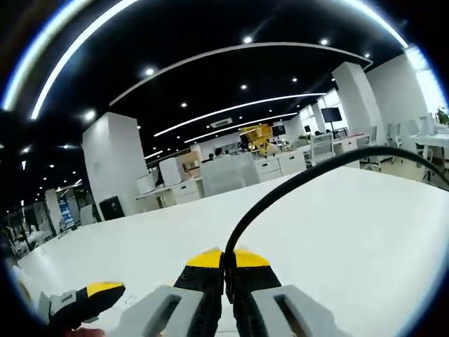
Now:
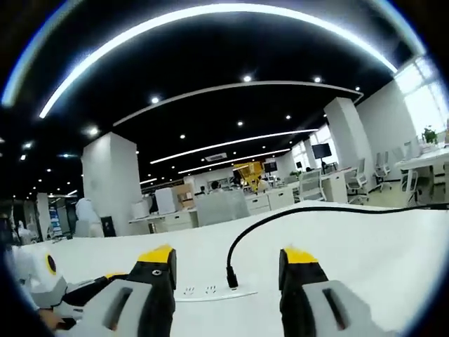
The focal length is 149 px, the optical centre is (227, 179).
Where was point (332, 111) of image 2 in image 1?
[341, 75]
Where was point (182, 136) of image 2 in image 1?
[184, 104]
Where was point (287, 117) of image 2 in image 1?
[294, 80]
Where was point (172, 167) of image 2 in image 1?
[178, 137]
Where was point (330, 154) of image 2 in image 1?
[340, 118]
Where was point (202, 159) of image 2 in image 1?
[207, 126]
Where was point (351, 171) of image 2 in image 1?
[363, 138]
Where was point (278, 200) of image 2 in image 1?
[289, 164]
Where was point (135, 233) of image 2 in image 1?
[142, 209]
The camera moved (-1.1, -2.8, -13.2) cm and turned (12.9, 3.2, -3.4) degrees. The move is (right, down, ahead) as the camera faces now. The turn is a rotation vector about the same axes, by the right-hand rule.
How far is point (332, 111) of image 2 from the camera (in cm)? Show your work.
In image 1: (341, 75)
Lens distortion: too large to triangulate
Estimated depth: about 297.6 cm
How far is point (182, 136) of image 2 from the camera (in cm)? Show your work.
In image 1: (184, 104)
Lens distortion: too large to triangulate
Estimated depth: about 433.9 cm
